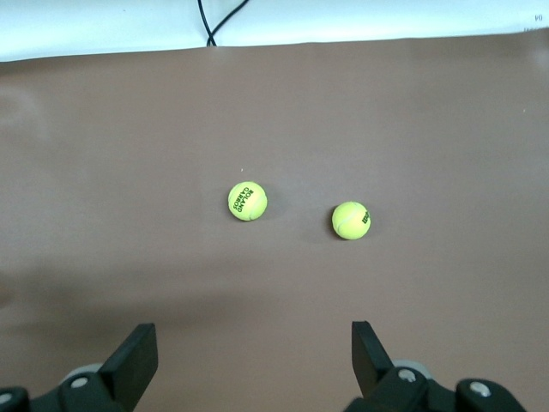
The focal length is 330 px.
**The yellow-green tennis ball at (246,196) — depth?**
56.4 centimeters

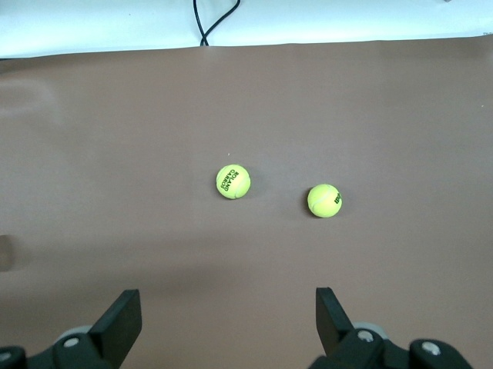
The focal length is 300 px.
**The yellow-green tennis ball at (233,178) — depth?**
57.6 centimeters

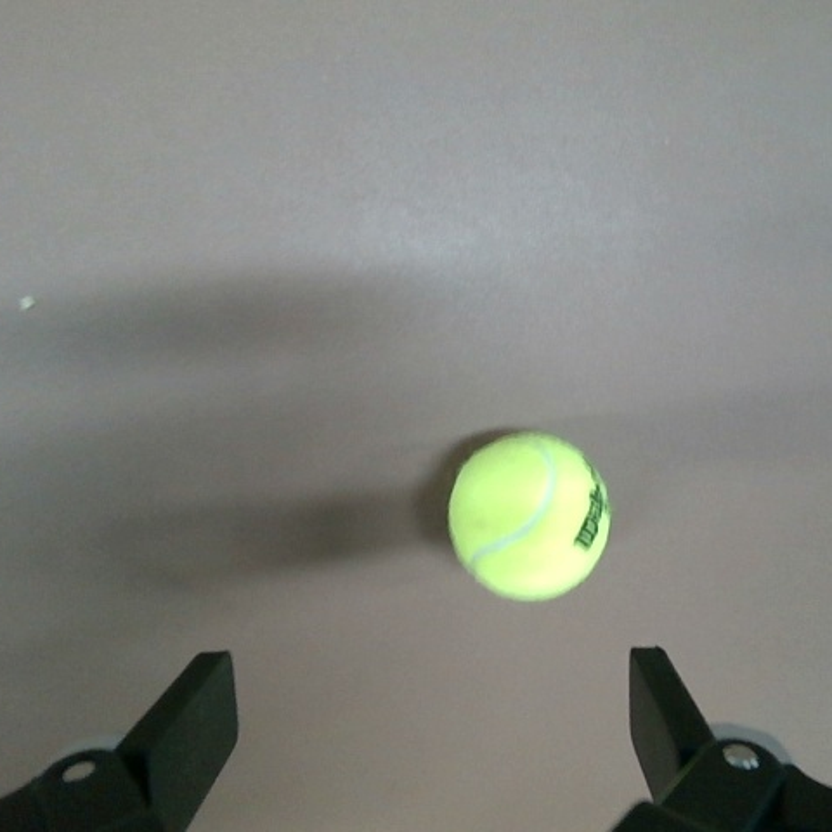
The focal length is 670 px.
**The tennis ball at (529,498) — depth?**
25.9 centimeters

